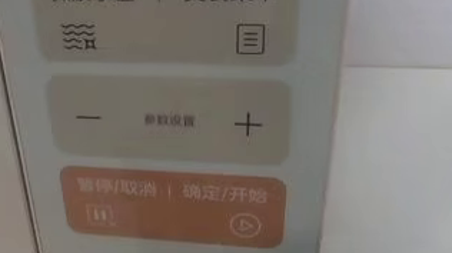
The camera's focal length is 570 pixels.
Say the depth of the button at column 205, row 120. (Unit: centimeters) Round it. 13cm
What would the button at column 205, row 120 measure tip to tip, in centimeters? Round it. 6cm
